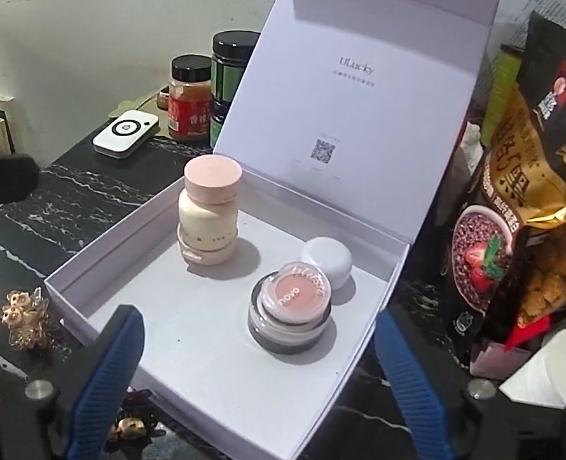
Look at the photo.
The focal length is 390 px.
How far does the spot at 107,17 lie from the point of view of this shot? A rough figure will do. 57 centimetres.
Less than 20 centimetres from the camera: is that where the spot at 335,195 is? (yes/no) No.
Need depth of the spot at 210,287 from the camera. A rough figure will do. 35 centimetres.
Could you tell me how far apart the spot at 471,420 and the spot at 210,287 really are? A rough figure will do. 30 centimetres.
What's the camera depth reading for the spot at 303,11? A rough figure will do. 36 centimetres.
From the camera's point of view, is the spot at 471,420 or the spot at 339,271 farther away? The spot at 339,271.
